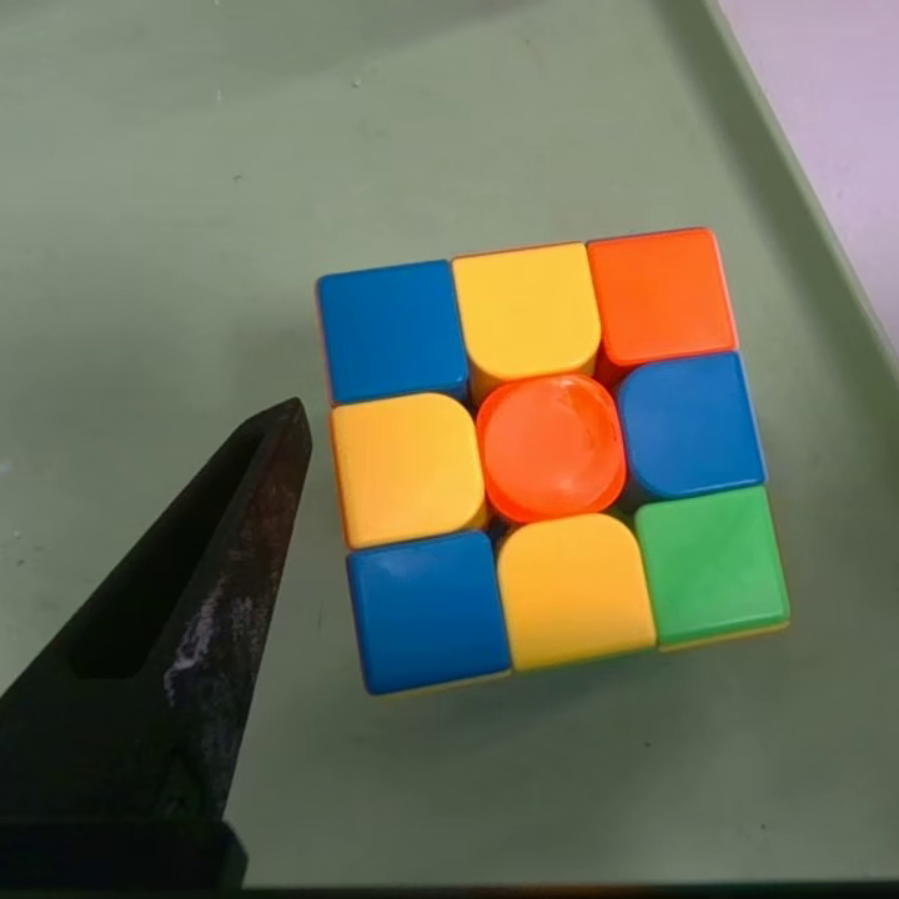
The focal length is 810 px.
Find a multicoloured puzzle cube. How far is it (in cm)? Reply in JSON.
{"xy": [558, 516], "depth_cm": 10.4}
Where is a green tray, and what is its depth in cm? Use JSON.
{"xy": [70, 182], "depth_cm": 16.3}
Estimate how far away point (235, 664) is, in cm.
9.0
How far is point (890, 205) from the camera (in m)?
0.182
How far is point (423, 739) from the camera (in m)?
0.150
